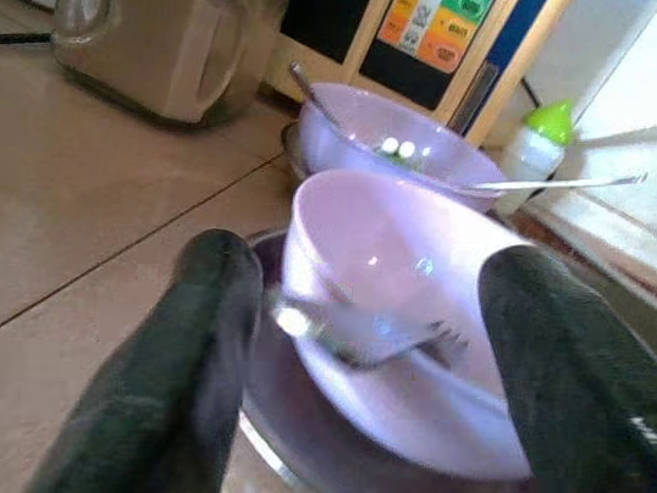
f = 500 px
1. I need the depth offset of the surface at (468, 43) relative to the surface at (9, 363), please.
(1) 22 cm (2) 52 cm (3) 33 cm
1
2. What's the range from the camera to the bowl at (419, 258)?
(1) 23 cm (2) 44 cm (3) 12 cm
1
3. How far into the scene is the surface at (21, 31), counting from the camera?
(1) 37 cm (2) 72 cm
1
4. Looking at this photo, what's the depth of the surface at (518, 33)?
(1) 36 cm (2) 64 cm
1
